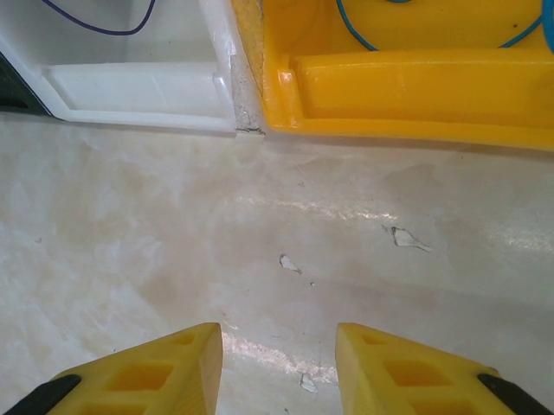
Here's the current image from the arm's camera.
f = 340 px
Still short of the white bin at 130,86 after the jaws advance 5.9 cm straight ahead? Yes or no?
Yes.

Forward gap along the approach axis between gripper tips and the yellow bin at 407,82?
Still 3.3 cm.

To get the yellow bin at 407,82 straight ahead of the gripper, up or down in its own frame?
You'd move up.

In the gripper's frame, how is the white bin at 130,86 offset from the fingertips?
Go 6.1 cm to the left, 5.8 cm up and 8.0 cm forward.

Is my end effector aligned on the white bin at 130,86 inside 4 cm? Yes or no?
No.

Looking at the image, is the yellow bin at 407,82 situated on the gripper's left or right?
The yellow bin at 407,82? right.

